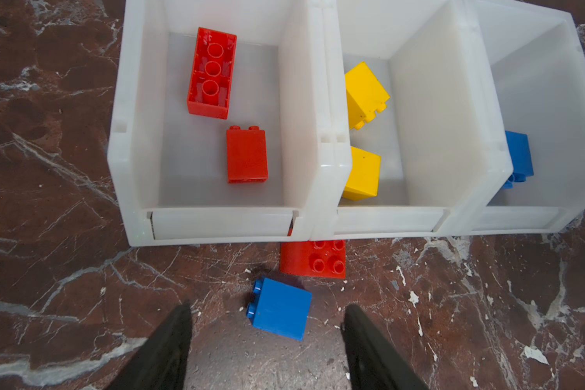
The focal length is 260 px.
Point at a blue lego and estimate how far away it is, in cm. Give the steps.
Position in the image: (281, 312)
Opposite edges: (253, 300), (307, 316)
Size in pixels = sqrt((307 - 253)^2 + (316 - 300)^2) = 56 px
Physical size ≈ 4.2 cm
Distance = focal length * physical size / size in pixels = 260 * 4.2 / 56 = 19.5 cm
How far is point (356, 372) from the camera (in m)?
0.081
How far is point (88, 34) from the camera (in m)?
0.221
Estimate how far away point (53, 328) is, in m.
0.173
